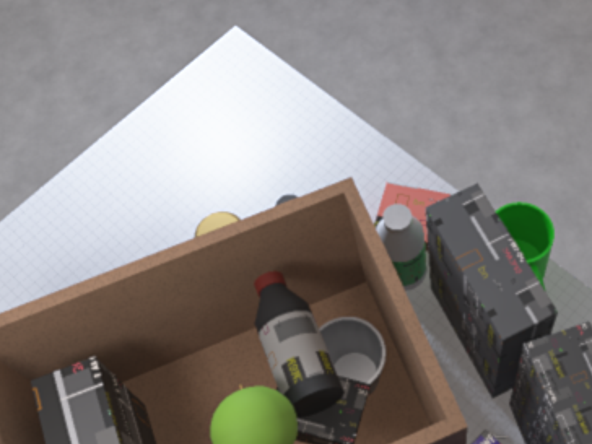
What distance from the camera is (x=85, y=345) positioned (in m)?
0.843

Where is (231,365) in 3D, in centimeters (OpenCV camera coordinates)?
(-7.1, 16.3, 93.5)

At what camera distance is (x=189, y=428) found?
0.910 meters

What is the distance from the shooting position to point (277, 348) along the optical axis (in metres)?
0.758

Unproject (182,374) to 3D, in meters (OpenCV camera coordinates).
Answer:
(-0.125, 0.174, 0.940)

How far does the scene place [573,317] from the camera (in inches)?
34.99

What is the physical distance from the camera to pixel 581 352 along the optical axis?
26.03 inches

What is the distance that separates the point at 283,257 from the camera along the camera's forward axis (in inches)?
32.70

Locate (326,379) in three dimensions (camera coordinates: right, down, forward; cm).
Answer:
(2.7, 14.4, 73.5)

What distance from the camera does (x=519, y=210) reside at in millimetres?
877

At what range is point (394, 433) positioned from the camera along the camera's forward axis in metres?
0.865

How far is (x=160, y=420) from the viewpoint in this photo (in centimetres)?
92.0
